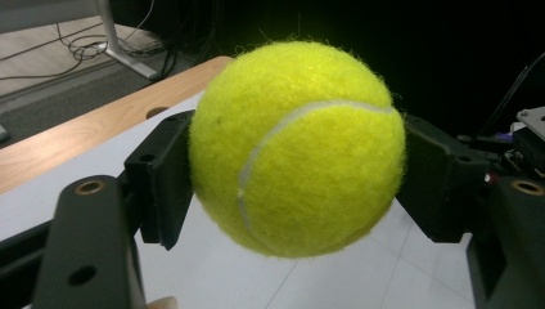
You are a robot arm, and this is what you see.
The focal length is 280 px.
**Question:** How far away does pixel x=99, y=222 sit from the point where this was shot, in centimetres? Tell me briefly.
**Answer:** 6.0 cm, roughly.

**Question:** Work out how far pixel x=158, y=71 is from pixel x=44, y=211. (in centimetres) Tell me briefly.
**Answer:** That's roughly 163.8 cm.

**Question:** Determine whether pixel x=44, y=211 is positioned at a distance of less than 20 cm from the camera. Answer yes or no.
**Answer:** no

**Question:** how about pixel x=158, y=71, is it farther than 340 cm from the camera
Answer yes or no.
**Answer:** no

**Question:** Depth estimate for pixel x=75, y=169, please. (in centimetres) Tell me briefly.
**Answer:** Somewhere near 34.3 cm.

